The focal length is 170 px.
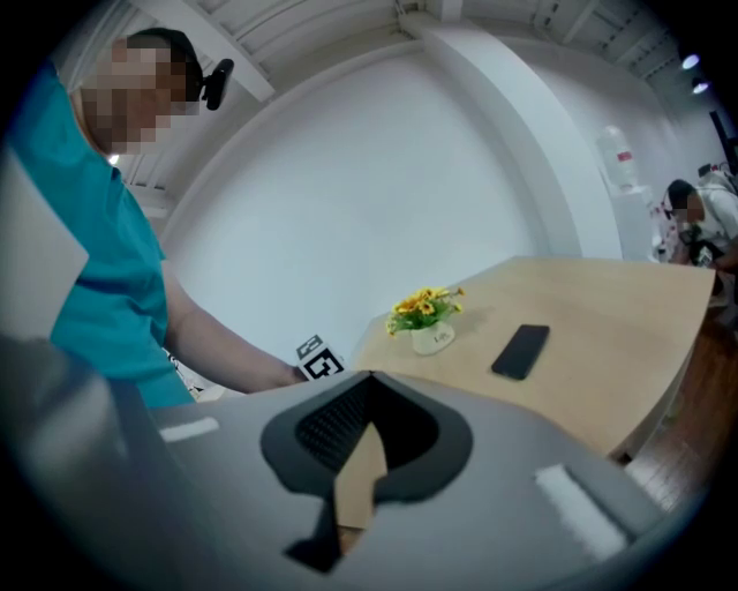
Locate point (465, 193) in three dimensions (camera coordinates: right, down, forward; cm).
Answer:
(55.7, -57.9, 87.4)

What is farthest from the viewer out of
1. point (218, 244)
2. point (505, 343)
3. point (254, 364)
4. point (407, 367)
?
point (218, 244)

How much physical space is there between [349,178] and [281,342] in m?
1.294

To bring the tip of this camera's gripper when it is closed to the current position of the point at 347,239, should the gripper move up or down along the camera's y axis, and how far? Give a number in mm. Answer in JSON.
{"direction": "up", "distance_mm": 374}

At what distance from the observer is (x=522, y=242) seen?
856 mm

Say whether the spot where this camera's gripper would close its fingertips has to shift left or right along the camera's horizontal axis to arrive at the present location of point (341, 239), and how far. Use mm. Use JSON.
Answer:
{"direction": "left", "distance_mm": 172}

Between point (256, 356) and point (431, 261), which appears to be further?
point (431, 261)

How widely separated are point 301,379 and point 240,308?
4.752ft

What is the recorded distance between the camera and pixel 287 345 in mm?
1279

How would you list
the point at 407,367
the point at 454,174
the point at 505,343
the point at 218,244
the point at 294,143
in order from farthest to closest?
the point at 218,244, the point at 294,143, the point at 454,174, the point at 407,367, the point at 505,343

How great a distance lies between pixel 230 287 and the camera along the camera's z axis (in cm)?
128.8

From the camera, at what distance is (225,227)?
1.191 meters

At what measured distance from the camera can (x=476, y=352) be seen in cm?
36.3

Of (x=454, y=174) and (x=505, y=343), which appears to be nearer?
(x=505, y=343)

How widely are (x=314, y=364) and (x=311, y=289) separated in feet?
3.099

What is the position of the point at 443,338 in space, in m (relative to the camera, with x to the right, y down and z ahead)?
(0.199, 0.129, 0.447)

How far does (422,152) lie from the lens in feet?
2.847

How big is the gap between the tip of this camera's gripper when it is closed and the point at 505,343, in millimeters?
398

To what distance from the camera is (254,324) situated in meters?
1.306

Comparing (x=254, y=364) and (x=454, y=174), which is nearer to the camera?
(x=254, y=364)

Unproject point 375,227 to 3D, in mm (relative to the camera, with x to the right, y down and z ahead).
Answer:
(28, -380, 1002)

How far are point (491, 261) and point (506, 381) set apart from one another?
89.5cm

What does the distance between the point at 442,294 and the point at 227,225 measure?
168.7cm

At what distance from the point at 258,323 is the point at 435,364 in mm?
1411

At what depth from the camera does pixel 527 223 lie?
2.712 feet

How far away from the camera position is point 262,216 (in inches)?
43.79

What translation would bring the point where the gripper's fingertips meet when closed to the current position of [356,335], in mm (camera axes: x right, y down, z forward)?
(-86, 242, 1048)
